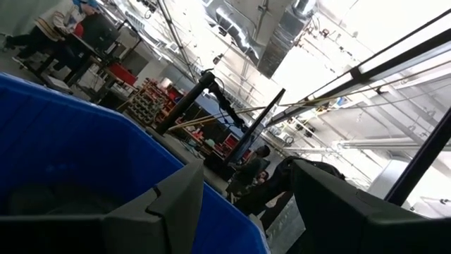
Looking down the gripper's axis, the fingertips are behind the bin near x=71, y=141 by twenty-eight centimetres.
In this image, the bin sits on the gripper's left.
